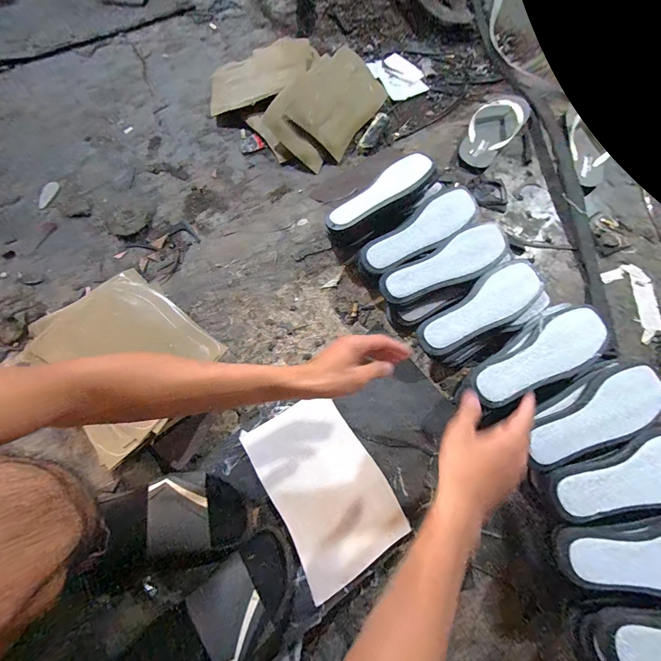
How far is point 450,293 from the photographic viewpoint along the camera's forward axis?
0.566 m

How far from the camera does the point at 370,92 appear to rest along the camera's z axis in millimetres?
813

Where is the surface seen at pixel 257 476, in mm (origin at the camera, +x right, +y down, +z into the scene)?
(-118, 234, 516)

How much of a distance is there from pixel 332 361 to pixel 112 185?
75.7cm

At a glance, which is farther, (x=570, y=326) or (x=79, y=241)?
(x=79, y=241)

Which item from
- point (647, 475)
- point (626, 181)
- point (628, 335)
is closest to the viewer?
point (647, 475)

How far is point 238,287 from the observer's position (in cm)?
63.0

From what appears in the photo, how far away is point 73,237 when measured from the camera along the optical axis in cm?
72.7

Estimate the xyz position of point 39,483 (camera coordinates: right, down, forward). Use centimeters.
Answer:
(-15.2, 8.0, 16.9)

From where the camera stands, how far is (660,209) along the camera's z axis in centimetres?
67.6

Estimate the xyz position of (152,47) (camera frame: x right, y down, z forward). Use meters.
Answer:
(-0.517, -0.822, 0.918)

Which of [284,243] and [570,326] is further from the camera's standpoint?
[284,243]

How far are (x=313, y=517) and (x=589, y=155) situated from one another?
36.34 inches

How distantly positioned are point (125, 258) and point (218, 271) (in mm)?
232

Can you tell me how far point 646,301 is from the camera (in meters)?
0.607

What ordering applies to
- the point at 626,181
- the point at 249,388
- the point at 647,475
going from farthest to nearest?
1. the point at 626,181
2. the point at 647,475
3. the point at 249,388

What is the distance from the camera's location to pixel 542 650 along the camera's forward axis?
17.48 inches

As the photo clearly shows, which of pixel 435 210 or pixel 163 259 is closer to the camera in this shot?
pixel 435 210

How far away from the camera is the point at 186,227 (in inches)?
29.02

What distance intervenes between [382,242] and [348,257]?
0.088 meters

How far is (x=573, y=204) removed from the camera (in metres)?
0.669

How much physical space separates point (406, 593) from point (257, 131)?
0.938m

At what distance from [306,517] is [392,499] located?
138mm
